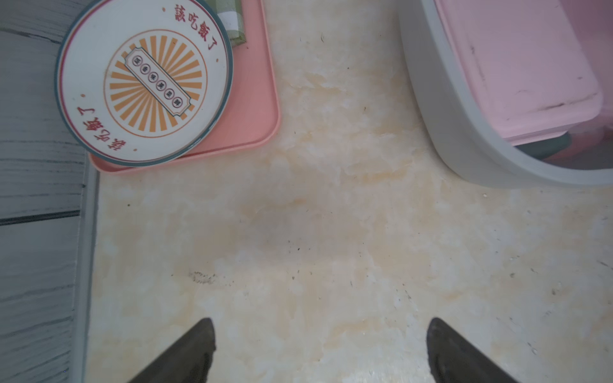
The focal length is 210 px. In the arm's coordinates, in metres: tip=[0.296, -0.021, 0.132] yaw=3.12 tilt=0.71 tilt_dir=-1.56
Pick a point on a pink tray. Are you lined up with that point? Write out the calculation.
Pink tray: at (250, 120)
Going straight down, the gripper lands at: (316, 286)
Offset right in the picture ≈ -0.077 m
Offset up in the picture ≈ 0.173 m
Picture right, in the arm's axes = (cos(yaw), sin(yaw)) = (cos(3.12), sin(3.12)) = (-1.000, 0.022)
Picture up, in the arm's axes = (-sin(yaw), cos(yaw)) = (-0.022, -1.000)
Move = offset right × picture right + offset up × picture up = -0.077 × (-1.000, 0.022) + 0.173 × (-0.022, -1.000) = (0.073, -0.175) m
New position = tip + move = (0.296, -0.021) + (0.073, -0.175) = (0.369, -0.196) m
Distance to move = √(0.073² + (-0.175)²) = 0.190 m
Lined up (within 0.02 m)? 0.190 ≥ 0.02, so no
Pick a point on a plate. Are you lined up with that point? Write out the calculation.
Plate: at (143, 69)
Going straight down, the gripper lands at: (316, 286)
Offset right in the picture ≈ -0.204 m
Offset up in the picture ≈ 0.231 m
Picture right, in the arm's axes = (cos(yaw), sin(yaw)) = (cos(3.12), sin(3.12)) = (-1.000, 0.022)
Picture up, in the arm's axes = (-sin(yaw), cos(yaw)) = (-0.022, -1.000)
Move = offset right × picture right + offset up × picture up = -0.204 × (-1.000, 0.022) + 0.231 × (-0.022, -1.000) = (0.199, -0.235) m
New position = tip + move = (0.296, -0.021) + (0.199, -0.235) = (0.495, -0.256) m
Distance to move = √(0.199² + (-0.235)²) = 0.308 m
Lined up (within 0.02 m)? 0.308 ≥ 0.02, so no
